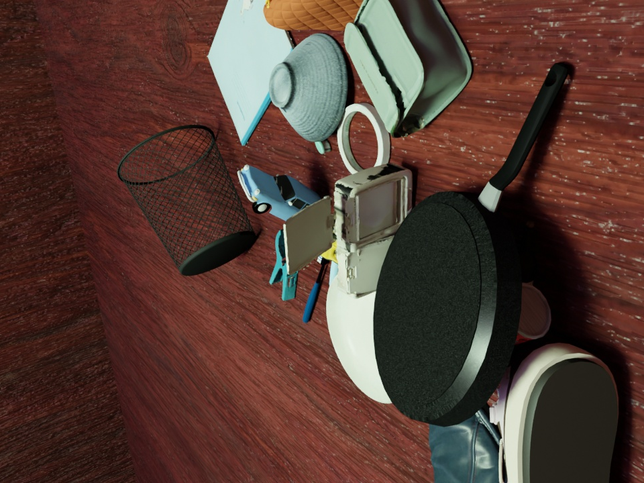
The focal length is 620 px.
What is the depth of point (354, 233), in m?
0.652
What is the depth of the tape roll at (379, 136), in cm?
75.1
